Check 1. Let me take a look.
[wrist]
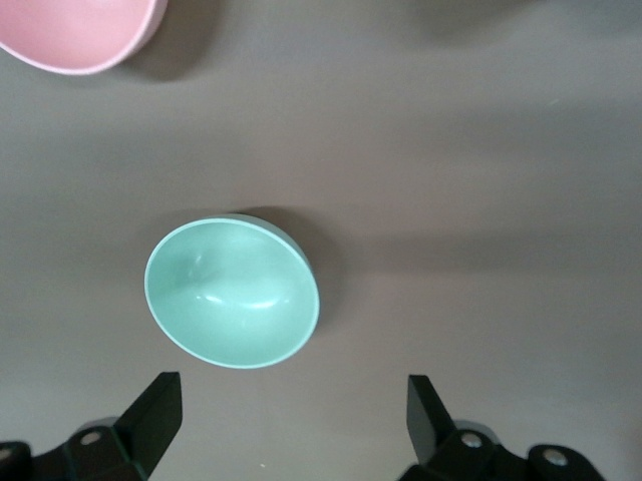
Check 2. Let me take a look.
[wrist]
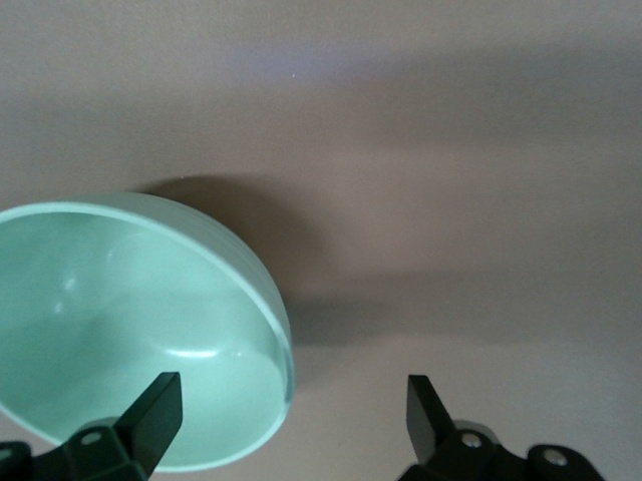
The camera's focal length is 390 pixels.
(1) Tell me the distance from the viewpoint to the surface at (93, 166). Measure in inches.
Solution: 6.8 inches.
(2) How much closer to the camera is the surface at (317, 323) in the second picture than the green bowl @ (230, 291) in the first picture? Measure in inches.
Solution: 5.8 inches.
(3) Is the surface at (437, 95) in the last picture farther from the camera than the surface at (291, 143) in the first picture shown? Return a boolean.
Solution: False
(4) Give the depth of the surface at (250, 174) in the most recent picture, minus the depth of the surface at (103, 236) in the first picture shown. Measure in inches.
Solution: -7.0 inches.
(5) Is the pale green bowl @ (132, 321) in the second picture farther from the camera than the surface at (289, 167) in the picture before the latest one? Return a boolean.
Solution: False
